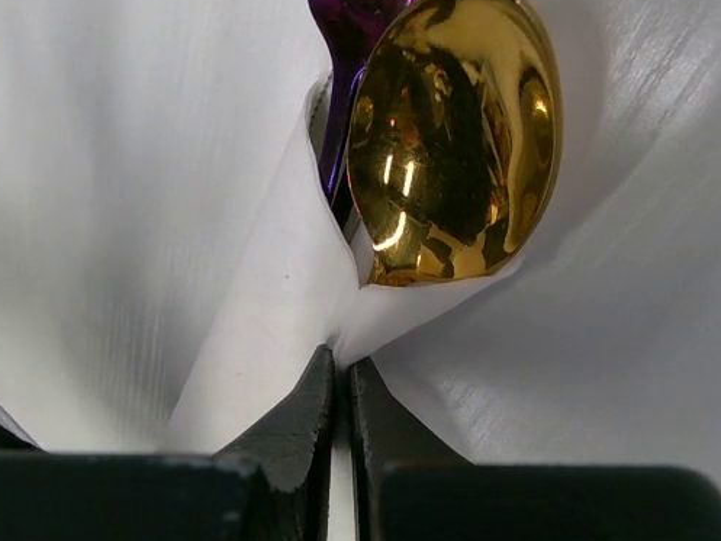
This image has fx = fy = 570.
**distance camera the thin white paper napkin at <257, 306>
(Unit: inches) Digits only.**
6.4

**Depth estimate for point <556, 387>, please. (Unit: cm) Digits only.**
12.5

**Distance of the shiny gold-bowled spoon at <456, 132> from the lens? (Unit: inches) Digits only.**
3.9

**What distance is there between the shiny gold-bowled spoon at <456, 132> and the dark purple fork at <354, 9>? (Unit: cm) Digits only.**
3.4

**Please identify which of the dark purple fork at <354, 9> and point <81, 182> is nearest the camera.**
dark purple fork at <354, 9>

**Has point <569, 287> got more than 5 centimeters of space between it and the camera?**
Yep

